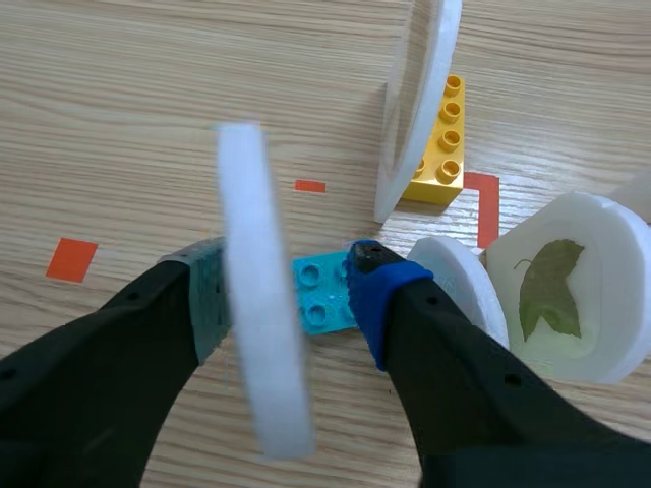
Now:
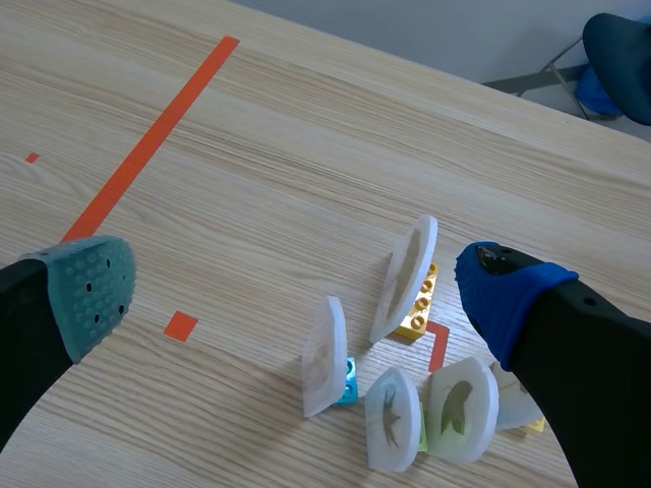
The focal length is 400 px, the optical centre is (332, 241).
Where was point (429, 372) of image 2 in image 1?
[480, 249]
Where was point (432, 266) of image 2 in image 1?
[454, 80]
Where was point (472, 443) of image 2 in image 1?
[612, 346]
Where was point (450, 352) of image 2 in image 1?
[506, 212]
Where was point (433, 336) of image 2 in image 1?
[476, 193]
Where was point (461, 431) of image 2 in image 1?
[571, 331]
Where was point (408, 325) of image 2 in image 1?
[432, 180]
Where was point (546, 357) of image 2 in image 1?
on the gripper
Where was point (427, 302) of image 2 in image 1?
[458, 138]
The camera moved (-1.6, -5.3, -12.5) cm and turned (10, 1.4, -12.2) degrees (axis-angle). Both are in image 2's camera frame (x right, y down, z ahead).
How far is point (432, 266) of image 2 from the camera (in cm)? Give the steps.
Match in image 1: (454, 80)
Lens distortion: small
With the camera's turn undone = (454, 80) rotated by (-10, -1.4, 12.2) degrees = (460, 183)
Shift in y = 183 - 266 = -83 px
Pixels from centre = 183 - 241 = -58 px
Depth = (focal length · move down - pixels from centre · move ahead) / shift = (400 · (-5.3) - (-58) · (-12.5)) / (-83) = (-2120 - 725) / (-83) = -2845 / (-83) = 34.3 cm
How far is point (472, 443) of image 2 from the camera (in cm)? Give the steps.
Match in image 1: (612, 346)
Lens distortion: small
With the camera's turn undone = (612, 346) rotated by (-10, -1.4, 12.2) degrees = (581, 483)
Shift in x = 581 - 472 = 109 px
Pixels from centre = 581 - 332 = 249 px
Depth = (focal length · move right - pixels from centre · move ahead) / shift = (400 · (-1.6) - 249 · (-12.5)) / 109 = (-640 - (-3112.5)) / 109 = 2472.5 / 109 = 22.7 cm
